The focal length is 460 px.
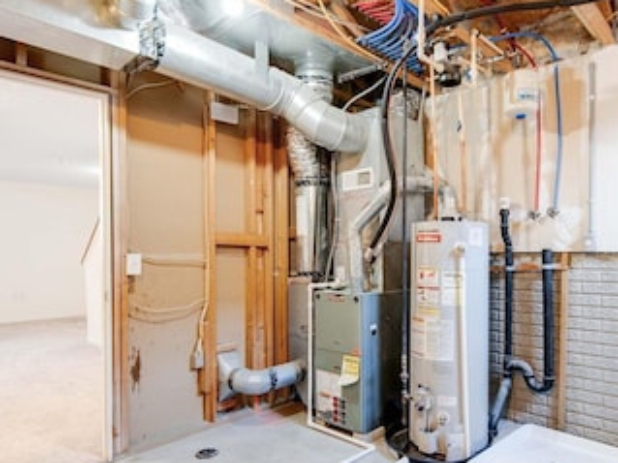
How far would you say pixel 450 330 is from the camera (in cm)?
232

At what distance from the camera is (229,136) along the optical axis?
344 cm

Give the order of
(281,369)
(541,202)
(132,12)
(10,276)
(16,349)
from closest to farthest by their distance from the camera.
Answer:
(132,12) → (541,202) → (281,369) → (16,349) → (10,276)

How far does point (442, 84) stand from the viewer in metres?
3.30

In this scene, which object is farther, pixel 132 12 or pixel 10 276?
pixel 10 276

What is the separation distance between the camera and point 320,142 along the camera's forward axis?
10.3ft

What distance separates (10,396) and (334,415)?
289 centimetres

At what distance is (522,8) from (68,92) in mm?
2412

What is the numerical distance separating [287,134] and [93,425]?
2.45m

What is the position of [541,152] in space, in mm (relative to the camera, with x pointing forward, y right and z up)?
(2667, 1479, 497)

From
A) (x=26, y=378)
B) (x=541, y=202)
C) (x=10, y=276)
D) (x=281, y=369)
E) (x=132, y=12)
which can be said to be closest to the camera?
(x=132, y=12)

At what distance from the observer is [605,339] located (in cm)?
235

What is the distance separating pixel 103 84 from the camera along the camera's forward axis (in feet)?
9.44

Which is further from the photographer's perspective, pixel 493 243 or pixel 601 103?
pixel 493 243

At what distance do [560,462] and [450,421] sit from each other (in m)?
0.61

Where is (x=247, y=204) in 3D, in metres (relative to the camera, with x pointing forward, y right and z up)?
(3.51, -0.40, 0.19)

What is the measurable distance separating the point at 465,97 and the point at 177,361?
2.62 meters

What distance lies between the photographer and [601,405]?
2.34 m

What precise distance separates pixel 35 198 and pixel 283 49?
289 inches

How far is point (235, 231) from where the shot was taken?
3.43 meters

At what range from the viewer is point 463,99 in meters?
3.11

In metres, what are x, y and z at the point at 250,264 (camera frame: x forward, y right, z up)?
(3.49, -0.38, -0.26)

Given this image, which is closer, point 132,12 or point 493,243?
point 132,12
